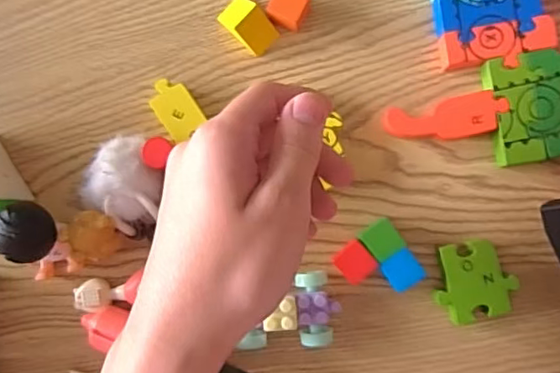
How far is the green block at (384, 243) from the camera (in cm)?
33.1
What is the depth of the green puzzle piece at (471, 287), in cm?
32.7
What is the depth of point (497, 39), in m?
0.321
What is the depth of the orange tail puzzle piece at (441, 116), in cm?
33.1
